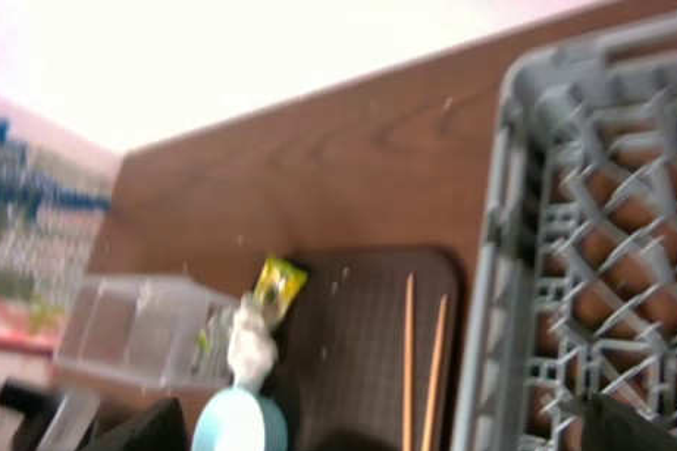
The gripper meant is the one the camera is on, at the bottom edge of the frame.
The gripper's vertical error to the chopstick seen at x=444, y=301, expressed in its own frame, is 15.2 cm down.
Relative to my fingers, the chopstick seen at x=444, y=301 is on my right.
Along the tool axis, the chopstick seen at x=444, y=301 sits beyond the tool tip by 32.8 cm.
